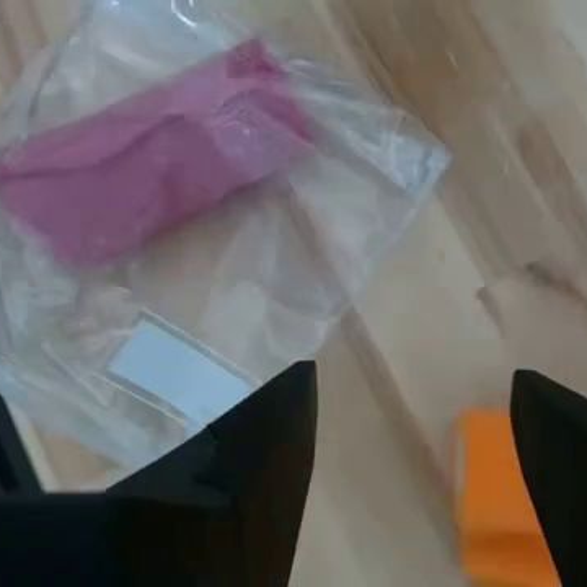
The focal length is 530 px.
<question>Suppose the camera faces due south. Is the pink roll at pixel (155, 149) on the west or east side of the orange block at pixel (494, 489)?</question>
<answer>East</answer>
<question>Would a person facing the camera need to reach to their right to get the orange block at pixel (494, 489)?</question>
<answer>No</answer>
